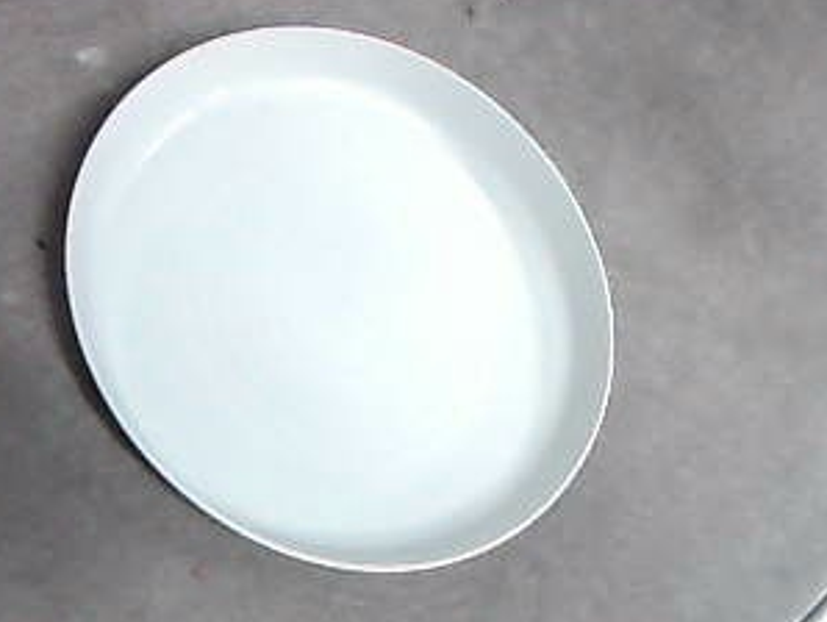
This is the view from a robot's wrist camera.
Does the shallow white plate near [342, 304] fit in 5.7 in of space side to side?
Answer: No
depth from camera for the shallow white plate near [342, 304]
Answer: 16.6 in
